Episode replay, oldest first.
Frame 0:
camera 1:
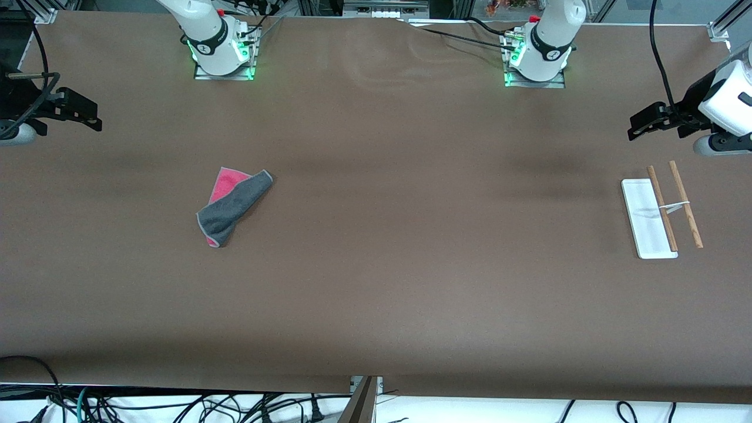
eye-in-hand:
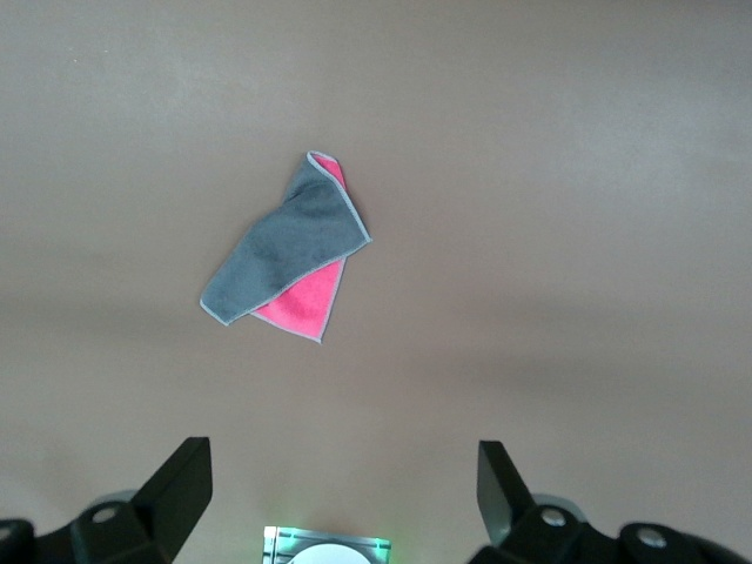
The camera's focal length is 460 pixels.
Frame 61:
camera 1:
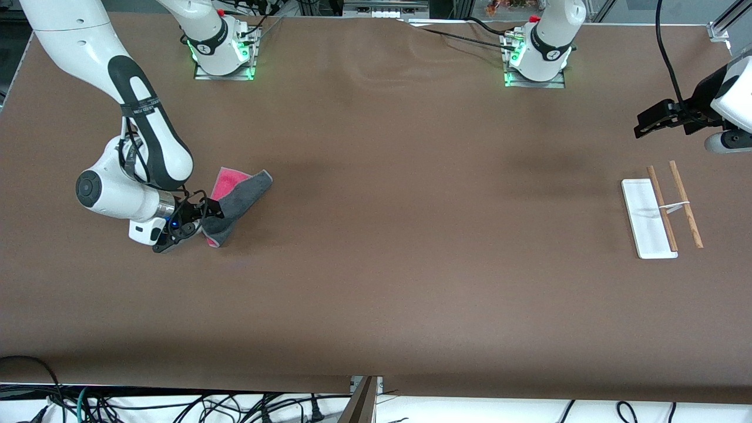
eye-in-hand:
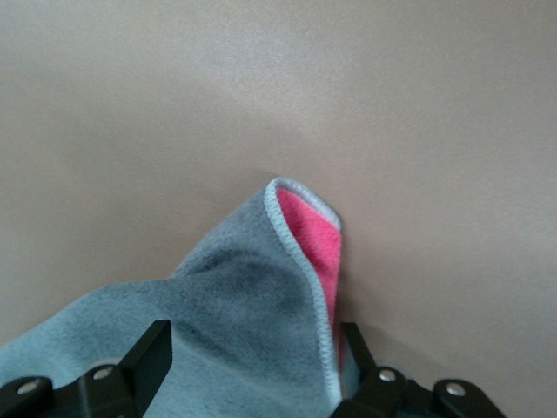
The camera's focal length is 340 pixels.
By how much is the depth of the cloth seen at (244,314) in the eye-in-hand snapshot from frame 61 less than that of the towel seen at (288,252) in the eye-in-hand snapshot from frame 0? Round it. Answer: 43 cm.
